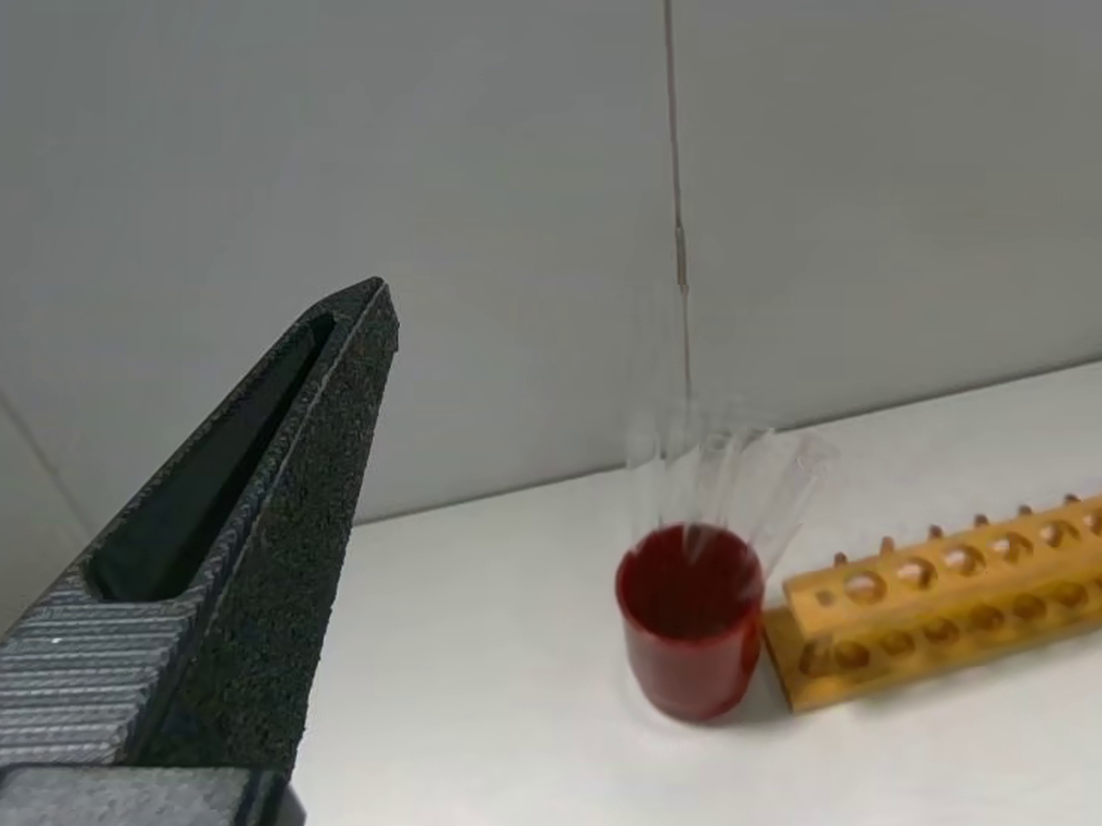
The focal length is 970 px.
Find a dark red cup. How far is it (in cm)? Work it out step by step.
Location: (689, 580)
Opposite edges: (689, 525), (689, 720)
Span in pixels = 720 - 525 = 195 px
Physical span ≈ 11.0 cm
Depth = focal length × physical span / span in pixels = 970 × 11.0 / 195 = 54.7 cm
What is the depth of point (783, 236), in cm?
61.5
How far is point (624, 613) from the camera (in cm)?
51.1
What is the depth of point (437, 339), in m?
0.60
